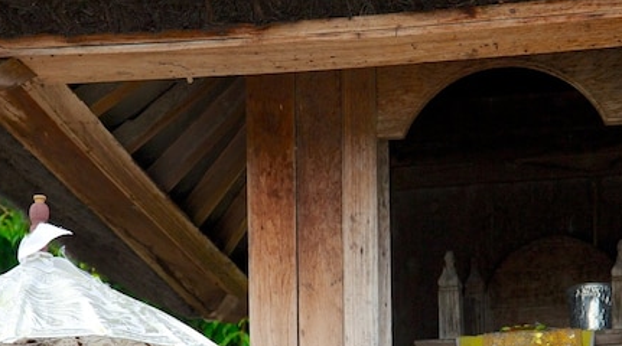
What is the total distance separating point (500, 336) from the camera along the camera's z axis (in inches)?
277

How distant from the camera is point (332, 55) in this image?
644cm

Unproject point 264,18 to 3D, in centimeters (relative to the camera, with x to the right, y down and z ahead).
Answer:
(-14, -47, 623)

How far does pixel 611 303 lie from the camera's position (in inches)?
296

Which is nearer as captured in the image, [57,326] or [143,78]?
[57,326]

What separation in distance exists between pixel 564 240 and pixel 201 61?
280cm

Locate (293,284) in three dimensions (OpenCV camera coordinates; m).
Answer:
(-0.06, 0.37, 6.69)

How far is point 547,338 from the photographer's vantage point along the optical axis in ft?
22.7

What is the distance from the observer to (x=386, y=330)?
666 centimetres

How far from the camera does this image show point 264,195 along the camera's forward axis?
267 inches

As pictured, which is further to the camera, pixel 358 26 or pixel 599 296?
pixel 599 296

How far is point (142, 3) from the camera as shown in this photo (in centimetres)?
621

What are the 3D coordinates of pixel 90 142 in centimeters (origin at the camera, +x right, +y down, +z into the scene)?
(-78, -11, 720)

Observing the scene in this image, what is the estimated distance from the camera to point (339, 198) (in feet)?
22.0

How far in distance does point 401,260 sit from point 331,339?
1.91 meters

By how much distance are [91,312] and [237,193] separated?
3.16 metres

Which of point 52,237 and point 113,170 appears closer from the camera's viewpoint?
point 52,237

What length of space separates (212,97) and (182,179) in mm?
419

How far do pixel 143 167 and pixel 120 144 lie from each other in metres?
0.34

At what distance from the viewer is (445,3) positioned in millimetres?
6080

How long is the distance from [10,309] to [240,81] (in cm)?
260
